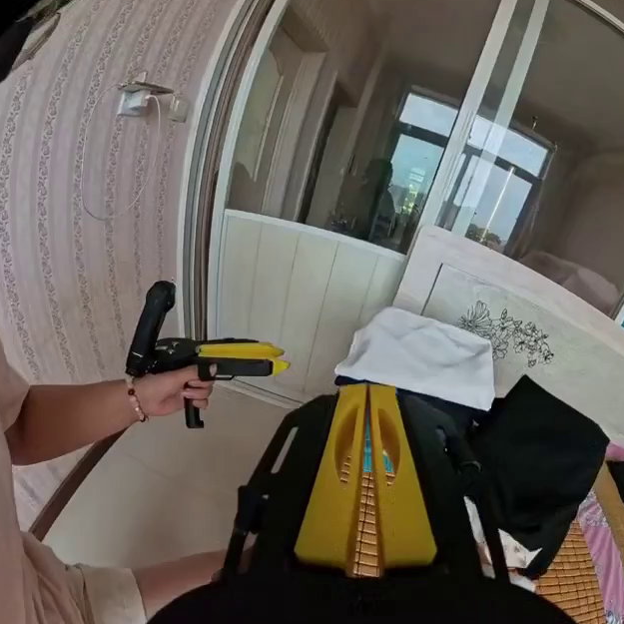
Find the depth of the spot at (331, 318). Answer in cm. Maybe 123.2 cm.
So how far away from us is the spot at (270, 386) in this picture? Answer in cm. Its depth is about 151.7 cm.
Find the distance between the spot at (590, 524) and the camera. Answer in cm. Close to 44.1 cm.
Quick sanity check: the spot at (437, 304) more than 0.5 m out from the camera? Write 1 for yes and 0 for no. 1
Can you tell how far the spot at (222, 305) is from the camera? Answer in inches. It's about 55.0 in away.
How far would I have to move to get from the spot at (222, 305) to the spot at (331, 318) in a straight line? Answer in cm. ~56.3 cm
